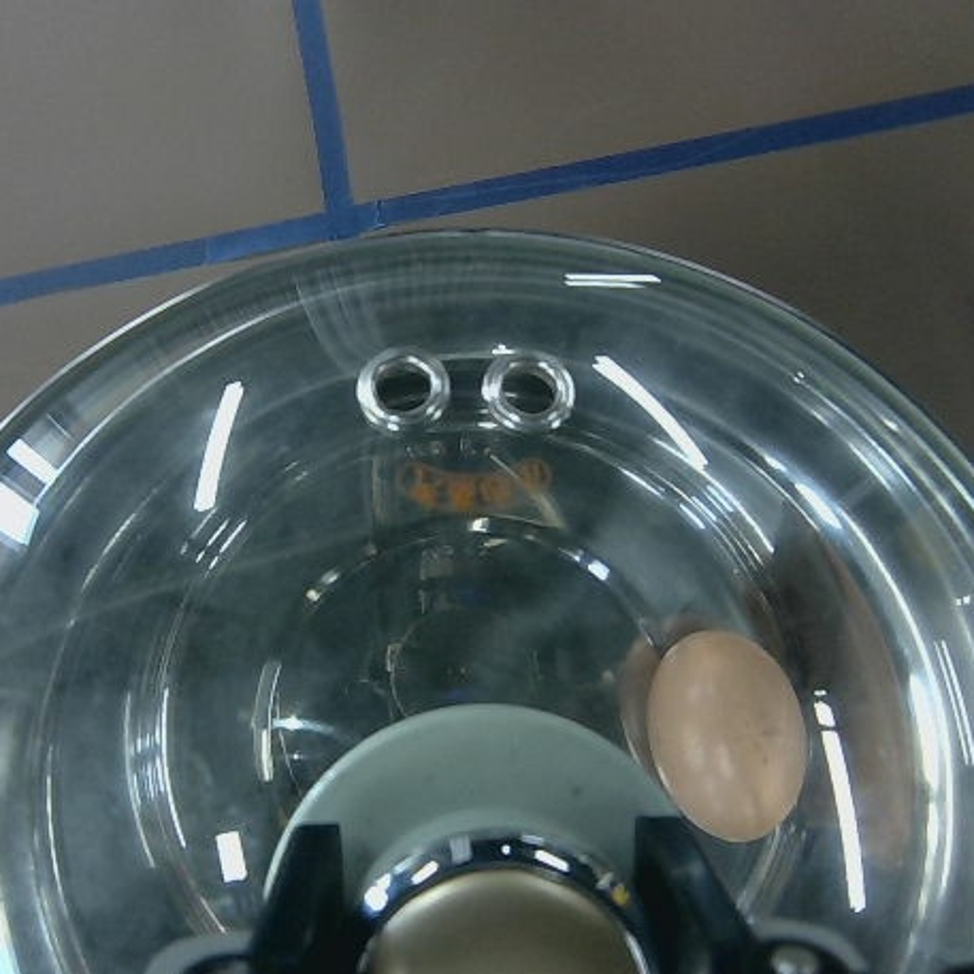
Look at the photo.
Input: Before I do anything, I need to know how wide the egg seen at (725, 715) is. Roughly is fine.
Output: 4 cm
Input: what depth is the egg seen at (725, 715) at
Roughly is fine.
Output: 26 cm
